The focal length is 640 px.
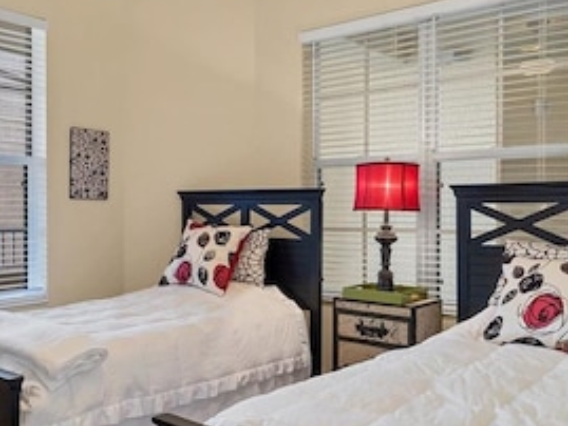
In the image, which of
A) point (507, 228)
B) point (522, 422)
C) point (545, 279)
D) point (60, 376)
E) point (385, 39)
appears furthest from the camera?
point (385, 39)

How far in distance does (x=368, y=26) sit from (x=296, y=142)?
0.84 m

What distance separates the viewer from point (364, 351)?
3477 mm

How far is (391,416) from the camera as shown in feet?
5.45

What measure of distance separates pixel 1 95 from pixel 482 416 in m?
3.20

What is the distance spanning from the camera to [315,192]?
383 cm

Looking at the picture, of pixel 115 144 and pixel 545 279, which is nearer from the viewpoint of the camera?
pixel 545 279

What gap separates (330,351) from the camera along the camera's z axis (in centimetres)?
392

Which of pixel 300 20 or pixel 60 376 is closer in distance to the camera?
pixel 60 376

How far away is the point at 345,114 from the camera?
163 inches

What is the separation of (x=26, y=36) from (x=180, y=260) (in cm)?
168

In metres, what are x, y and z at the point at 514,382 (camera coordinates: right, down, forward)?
(0.68, 0.51, 2.02)

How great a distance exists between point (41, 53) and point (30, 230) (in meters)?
1.11

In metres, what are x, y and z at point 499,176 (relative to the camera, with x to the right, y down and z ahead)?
(1.13, -0.20, 3.62)

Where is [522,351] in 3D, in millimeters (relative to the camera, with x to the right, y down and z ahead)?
(834, 495, 2413)

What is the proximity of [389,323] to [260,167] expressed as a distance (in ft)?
4.98

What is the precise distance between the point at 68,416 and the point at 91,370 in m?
0.18

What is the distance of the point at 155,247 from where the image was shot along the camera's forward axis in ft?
14.4

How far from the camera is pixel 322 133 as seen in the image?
424 cm

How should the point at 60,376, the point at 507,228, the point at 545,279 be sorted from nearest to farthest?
the point at 60,376 → the point at 545,279 → the point at 507,228

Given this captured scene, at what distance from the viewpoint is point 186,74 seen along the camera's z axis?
4.44m

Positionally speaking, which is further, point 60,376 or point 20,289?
point 20,289

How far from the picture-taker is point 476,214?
3480 millimetres
